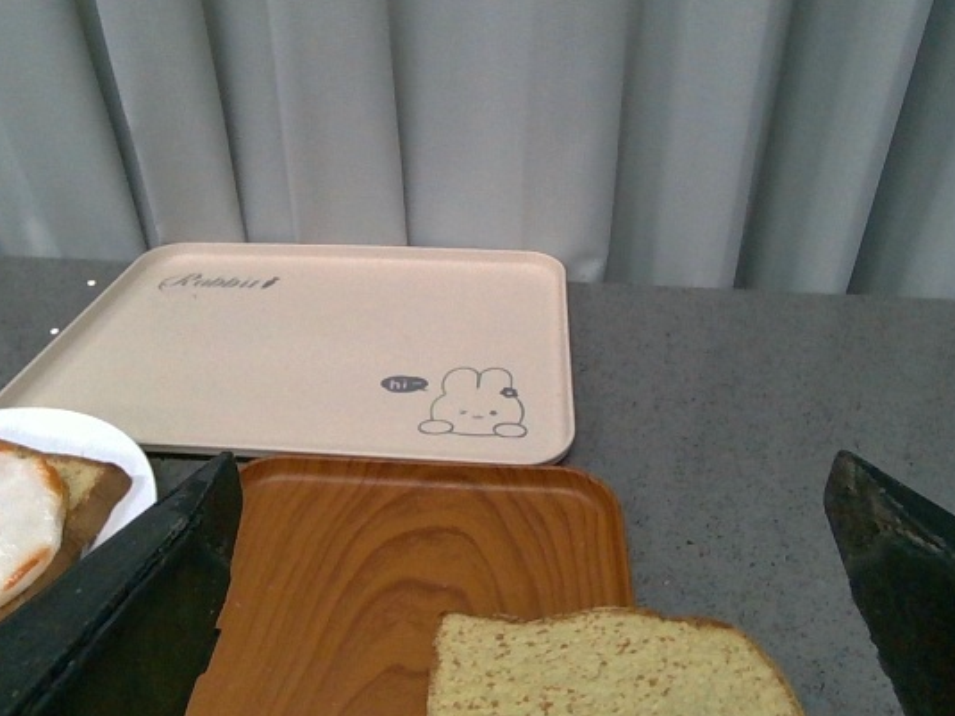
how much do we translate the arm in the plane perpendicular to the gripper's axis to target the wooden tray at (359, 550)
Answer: Left: 6.2 centimeters, down: 22.6 centimeters
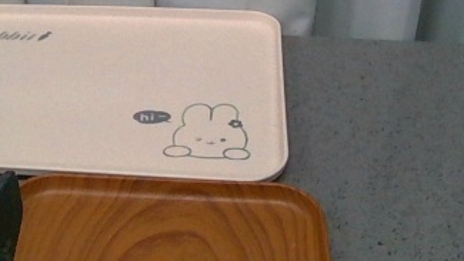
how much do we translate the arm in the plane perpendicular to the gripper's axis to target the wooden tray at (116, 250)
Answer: Left: 6.2 centimeters, down: 22.6 centimeters
